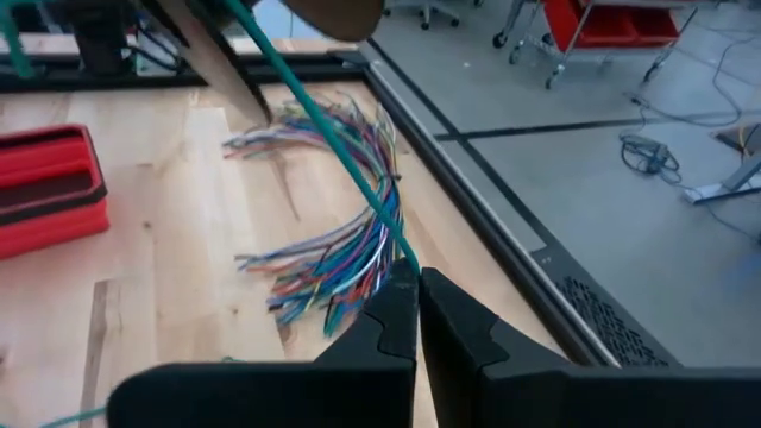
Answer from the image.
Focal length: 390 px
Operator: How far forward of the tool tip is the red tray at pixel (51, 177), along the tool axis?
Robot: Roughly 26.8 cm.
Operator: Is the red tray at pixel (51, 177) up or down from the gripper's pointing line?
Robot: Down.
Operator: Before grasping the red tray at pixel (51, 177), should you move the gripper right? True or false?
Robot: False.
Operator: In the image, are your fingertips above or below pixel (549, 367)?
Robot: Above.
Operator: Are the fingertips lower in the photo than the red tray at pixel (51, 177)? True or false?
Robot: True.
